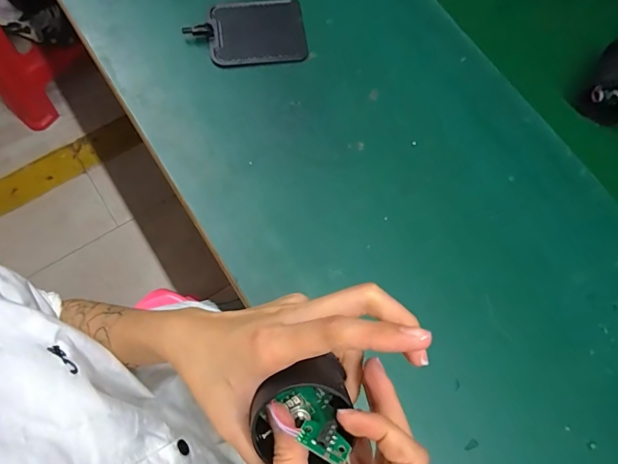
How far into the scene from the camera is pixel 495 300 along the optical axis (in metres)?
0.397

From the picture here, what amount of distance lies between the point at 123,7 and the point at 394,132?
12.42 inches

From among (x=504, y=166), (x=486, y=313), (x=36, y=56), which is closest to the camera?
(x=486, y=313)

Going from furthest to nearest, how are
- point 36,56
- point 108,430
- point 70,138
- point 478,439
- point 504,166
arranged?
1. point 70,138
2. point 36,56
3. point 504,166
4. point 478,439
5. point 108,430

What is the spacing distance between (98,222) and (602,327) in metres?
1.120

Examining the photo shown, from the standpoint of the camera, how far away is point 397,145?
1.421 feet

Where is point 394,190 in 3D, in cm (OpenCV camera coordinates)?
(7.9, -3.8, 41.5)

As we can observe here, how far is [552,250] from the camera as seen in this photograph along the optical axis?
1.369ft

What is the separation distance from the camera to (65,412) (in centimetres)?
23.4

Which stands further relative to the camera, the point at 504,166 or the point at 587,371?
the point at 504,166

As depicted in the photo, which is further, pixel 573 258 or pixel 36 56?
pixel 36 56

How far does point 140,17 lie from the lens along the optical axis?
1.472ft

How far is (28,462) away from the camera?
0.681ft

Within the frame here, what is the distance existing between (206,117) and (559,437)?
416mm

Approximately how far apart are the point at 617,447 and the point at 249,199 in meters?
0.367

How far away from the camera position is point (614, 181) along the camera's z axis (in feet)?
1.858

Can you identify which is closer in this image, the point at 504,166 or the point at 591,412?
the point at 591,412

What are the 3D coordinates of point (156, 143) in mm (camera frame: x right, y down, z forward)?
(-145, -84, 397)

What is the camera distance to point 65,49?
1.076 meters

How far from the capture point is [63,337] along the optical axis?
0.867 ft

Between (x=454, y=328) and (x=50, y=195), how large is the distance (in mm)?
1153

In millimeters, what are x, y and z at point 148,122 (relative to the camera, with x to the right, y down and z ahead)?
(-156, -105, 404)

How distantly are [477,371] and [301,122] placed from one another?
276mm
